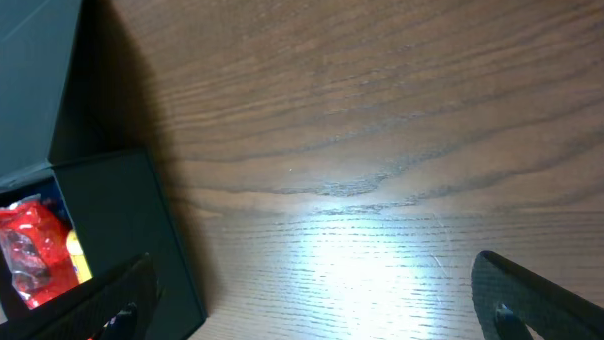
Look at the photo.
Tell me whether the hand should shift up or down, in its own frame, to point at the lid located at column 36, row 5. Up
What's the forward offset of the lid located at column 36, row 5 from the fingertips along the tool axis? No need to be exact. Around 29 cm
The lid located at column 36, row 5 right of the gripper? No
